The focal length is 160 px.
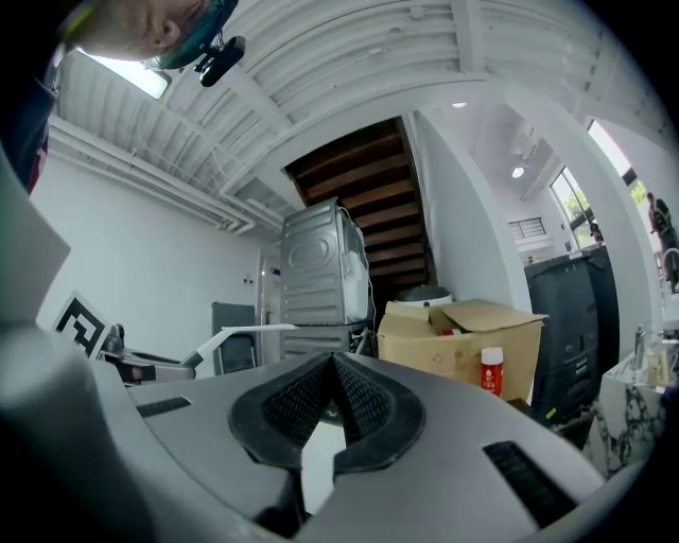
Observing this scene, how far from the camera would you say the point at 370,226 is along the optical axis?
6.015ft

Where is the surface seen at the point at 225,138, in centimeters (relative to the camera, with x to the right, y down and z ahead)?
(-111.4, -131.5, 111.3)

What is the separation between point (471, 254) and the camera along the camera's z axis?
2.811 feet

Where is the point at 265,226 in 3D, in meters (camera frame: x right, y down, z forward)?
(-1.114, -0.690, 2.300)

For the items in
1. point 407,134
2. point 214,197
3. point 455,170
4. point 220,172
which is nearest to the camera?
point 455,170

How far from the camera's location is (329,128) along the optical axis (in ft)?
3.476

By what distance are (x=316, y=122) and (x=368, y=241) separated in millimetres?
1392

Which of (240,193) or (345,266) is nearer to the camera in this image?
(345,266)

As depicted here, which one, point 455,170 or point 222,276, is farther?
point 222,276

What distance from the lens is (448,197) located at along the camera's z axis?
1.035 metres

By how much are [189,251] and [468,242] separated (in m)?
2.745

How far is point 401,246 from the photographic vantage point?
2031 mm

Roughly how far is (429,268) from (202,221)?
3182 mm

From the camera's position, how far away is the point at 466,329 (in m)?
0.405

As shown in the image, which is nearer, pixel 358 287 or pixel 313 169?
pixel 358 287

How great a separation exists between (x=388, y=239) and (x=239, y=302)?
2196 millimetres

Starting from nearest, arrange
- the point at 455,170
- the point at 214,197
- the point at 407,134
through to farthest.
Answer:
the point at 455,170 → the point at 407,134 → the point at 214,197

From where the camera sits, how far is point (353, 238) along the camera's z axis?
3.869 feet

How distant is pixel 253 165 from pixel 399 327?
1.740 metres

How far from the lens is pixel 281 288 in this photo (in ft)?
3.486

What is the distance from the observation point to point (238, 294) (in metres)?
2.061

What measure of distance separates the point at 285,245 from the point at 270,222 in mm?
1213

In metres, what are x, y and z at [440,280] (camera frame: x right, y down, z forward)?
(1.390, 0.127, 1.956)
